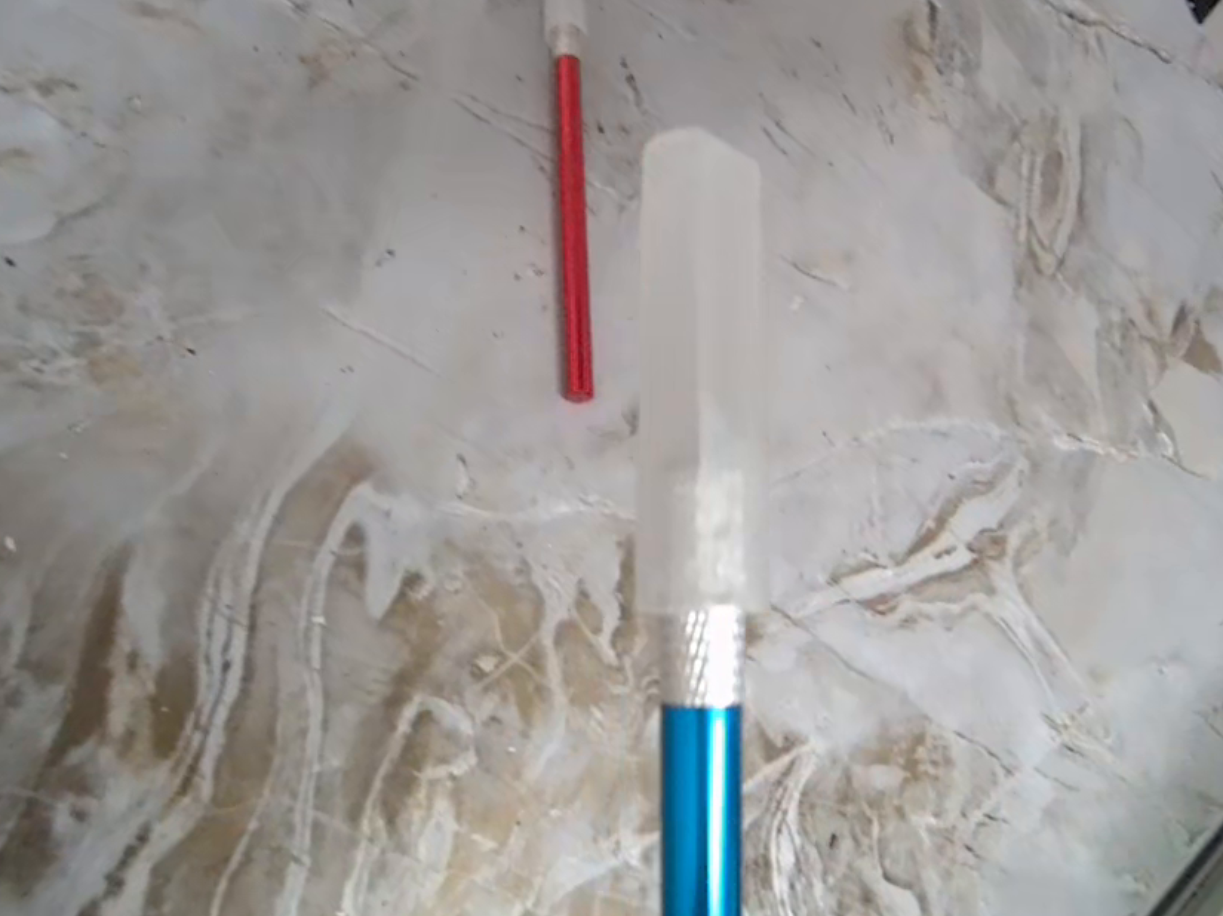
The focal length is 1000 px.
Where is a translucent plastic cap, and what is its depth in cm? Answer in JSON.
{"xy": [701, 406], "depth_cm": 9.2}
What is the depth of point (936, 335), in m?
0.326
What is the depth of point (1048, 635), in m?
0.317
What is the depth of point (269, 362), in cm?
23.4
